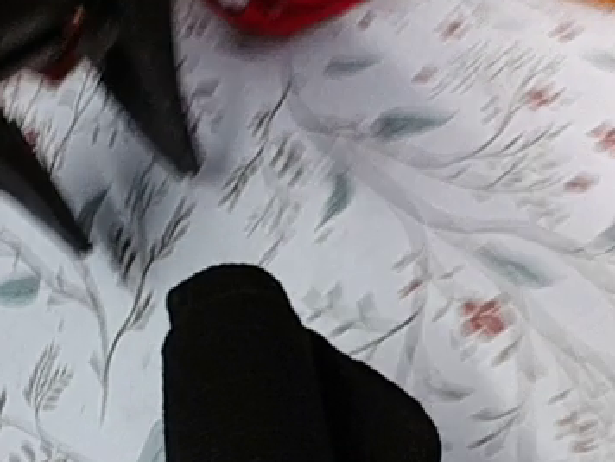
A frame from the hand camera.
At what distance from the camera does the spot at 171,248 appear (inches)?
Depth: 8.7 inches.
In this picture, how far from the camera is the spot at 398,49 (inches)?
Approximately 10.3 inches.
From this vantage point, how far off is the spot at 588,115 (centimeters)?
Roughly 22.1 centimeters.
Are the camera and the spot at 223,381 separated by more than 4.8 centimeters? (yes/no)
yes
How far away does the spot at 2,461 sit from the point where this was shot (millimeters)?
Somewhere near 181 millimeters.
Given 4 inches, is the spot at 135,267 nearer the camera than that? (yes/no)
no
